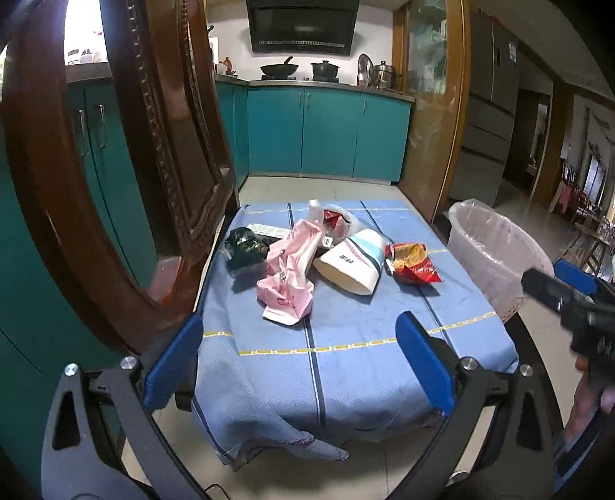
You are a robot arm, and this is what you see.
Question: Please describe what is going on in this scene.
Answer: Crumpled wrappers, a cup and other bits of rubbish sit on a surface covered with a blue cloth, with a lined bin to the right. Gripper jaws with blue pads reach in from the bottom of the view. Behind is a kitchen with teal cupboards and pans on the counter.

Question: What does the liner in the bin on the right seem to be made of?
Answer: Thin, clear plastic

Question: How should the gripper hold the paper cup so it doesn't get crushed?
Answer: Gently, with a light squeeze

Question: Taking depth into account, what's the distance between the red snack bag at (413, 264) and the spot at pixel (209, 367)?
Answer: approx. 29.3 cm

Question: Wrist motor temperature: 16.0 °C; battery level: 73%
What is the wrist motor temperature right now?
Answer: 16.0 °C

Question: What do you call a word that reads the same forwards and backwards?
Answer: A palindrome

